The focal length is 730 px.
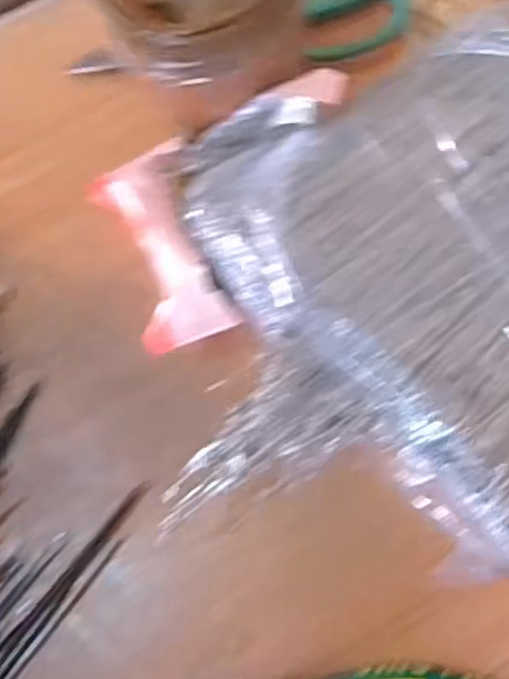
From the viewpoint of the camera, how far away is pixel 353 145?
1.060 feet

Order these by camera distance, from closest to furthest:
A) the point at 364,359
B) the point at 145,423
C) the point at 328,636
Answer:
the point at 364,359 → the point at 328,636 → the point at 145,423

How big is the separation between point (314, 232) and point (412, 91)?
8.7 centimetres

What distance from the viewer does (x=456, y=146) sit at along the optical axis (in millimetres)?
313

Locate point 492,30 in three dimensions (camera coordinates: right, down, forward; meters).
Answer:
(0.112, -0.145, 0.338)

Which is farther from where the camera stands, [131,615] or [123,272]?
[123,272]

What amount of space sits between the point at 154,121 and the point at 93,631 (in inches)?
10.49

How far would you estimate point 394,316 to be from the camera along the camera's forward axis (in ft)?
0.95

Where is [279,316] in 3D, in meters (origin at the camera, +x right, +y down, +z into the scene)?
(0.011, -0.009, 0.303)

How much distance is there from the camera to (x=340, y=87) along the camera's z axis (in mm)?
331

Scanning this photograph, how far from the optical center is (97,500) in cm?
36.2

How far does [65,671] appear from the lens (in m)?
0.34

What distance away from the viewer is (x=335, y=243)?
302 millimetres

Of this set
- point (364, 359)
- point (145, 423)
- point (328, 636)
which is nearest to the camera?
point (364, 359)

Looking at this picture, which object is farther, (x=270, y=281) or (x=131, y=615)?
(x=131, y=615)

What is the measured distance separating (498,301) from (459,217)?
0.134ft

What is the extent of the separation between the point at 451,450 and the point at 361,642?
111 millimetres

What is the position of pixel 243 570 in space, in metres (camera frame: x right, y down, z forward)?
(-0.005, 0.110, 0.343)

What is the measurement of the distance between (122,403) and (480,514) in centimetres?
18.8

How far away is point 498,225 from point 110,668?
0.26m

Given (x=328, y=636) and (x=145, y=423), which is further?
(x=145, y=423)

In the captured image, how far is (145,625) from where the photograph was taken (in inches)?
13.39

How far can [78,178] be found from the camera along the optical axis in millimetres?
410
